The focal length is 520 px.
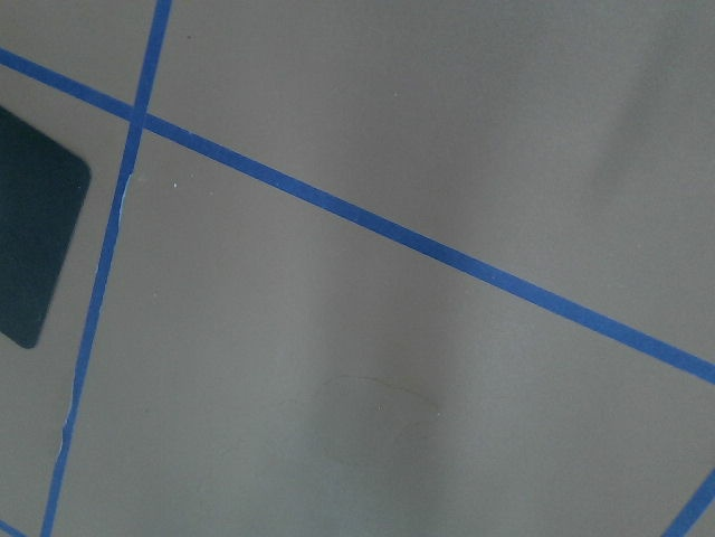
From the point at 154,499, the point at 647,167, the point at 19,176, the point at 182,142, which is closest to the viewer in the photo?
the point at 647,167

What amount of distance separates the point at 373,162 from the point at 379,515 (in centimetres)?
23.9

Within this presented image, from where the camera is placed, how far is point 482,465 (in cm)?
32.6

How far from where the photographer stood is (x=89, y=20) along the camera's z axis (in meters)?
0.32

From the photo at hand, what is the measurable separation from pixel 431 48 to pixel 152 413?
0.32 metres

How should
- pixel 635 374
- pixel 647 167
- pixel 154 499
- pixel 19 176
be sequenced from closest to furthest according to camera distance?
pixel 647 167, pixel 635 374, pixel 19 176, pixel 154 499

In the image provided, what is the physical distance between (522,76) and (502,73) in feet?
0.03

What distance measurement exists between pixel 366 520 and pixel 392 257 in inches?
7.52

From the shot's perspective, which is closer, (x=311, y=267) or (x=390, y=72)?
(x=390, y=72)

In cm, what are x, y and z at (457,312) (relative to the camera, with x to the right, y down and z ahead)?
(5.9, 2.7, 30.5)

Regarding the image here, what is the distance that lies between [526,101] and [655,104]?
6.0cm

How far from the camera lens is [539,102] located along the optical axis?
265 millimetres

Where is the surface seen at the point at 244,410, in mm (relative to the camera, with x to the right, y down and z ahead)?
(-80, 101, 363)

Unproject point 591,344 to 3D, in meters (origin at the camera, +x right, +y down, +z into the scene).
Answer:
(0.131, 0.043, 0.290)

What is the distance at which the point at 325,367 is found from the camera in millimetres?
337

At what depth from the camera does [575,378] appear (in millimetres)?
297

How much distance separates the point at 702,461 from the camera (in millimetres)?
290

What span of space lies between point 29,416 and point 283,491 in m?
0.22

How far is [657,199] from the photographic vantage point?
0.861 ft

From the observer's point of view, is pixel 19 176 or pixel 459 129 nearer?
pixel 459 129

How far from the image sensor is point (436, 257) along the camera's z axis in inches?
11.81

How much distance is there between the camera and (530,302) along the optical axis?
293 mm

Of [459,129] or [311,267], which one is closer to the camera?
[459,129]
